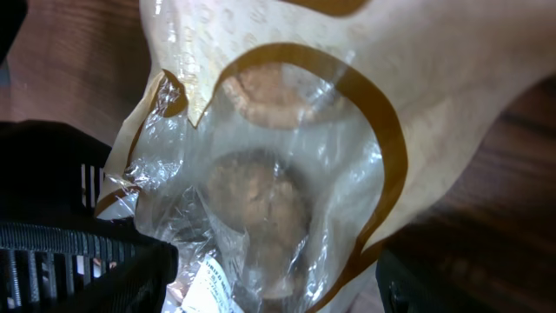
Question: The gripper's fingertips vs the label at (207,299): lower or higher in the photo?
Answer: higher

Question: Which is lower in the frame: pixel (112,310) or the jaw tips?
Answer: pixel (112,310)

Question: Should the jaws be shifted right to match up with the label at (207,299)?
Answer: no

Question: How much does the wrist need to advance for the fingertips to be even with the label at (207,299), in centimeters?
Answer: ~1.1 cm

